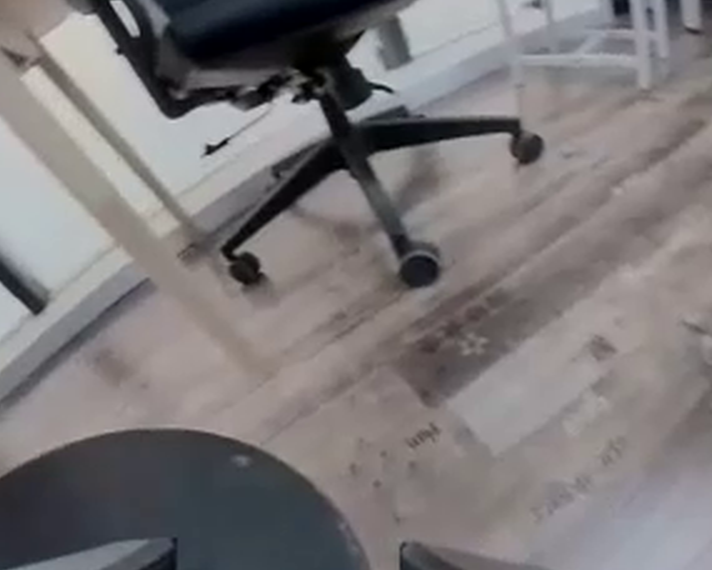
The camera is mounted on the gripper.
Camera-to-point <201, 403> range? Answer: 556 millimeters
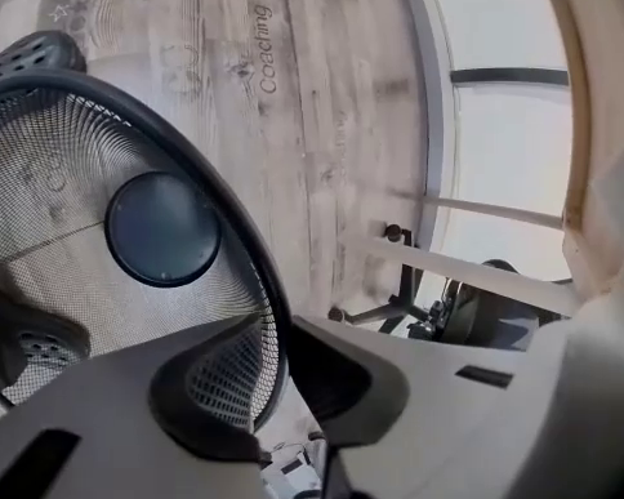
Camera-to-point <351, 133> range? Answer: 475 millimeters
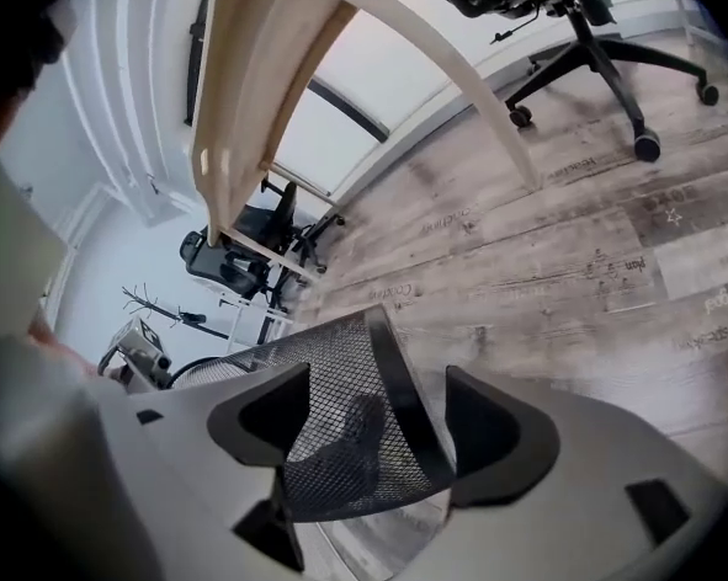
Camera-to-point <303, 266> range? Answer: 1434 millimeters
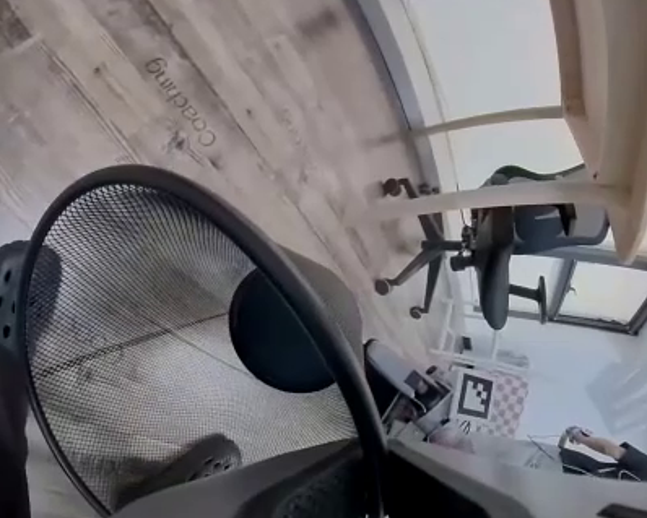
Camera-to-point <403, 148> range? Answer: 1062 millimeters
